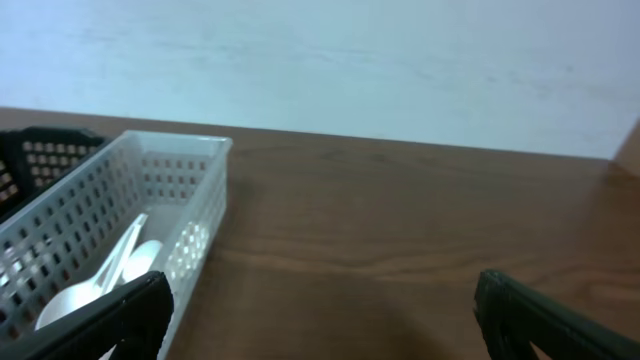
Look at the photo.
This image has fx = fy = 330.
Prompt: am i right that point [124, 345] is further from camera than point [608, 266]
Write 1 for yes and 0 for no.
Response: 0

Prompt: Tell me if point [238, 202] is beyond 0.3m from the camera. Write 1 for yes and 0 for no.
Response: 1

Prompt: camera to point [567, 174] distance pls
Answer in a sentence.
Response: The range from the camera to point [567, 174] is 0.555m.

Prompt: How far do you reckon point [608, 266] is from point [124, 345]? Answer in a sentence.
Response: The vector from point [608, 266] to point [124, 345] has a length of 0.476m.

